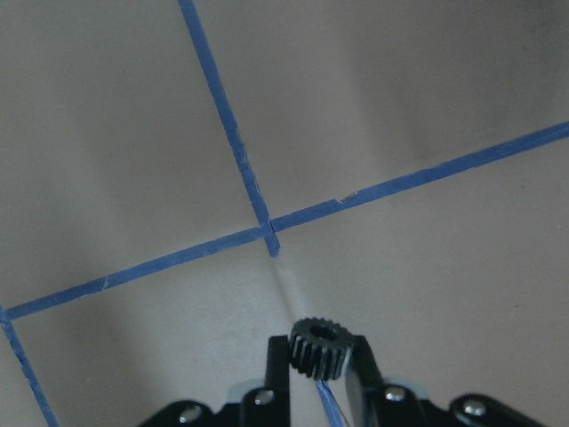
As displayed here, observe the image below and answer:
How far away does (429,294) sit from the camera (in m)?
0.302

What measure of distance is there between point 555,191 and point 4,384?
46.6cm

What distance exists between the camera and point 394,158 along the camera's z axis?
0.945 feet

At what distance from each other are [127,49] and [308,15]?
131 mm

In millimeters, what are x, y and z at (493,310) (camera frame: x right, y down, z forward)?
(150, 70, 298)

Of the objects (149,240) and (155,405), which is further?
(155,405)

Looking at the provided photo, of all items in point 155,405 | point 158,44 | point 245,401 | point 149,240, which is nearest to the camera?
point 245,401

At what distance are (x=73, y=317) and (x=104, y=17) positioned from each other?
0.767 ft

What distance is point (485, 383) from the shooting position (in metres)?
0.308

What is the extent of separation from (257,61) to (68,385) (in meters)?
0.308

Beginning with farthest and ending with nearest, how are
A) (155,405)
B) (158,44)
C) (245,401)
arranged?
1. (155,405)
2. (158,44)
3. (245,401)

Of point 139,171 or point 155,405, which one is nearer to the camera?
point 139,171

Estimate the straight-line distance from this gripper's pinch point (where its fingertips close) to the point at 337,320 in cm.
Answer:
15.7

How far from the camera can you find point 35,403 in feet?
1.174

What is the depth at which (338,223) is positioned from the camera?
30.0 centimetres

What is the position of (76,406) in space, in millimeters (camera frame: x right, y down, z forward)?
(-181, 166, 353)

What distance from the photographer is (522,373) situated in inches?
11.96

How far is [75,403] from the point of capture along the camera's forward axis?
0.353 metres

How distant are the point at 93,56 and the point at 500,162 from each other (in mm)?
297

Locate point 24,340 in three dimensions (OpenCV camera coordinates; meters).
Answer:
(-0.222, 0.107, 0.348)

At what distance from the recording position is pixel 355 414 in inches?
4.14

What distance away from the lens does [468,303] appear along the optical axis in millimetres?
299

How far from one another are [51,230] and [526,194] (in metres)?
0.355

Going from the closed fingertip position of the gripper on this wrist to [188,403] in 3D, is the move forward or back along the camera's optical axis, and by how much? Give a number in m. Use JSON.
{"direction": "back", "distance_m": 0.051}

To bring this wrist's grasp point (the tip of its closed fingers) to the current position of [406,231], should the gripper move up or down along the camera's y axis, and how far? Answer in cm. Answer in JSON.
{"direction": "up", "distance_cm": 4.5}

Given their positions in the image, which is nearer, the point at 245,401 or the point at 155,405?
the point at 245,401

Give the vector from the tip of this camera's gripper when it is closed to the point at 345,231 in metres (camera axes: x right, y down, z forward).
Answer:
(0.031, -0.044, 0.141)
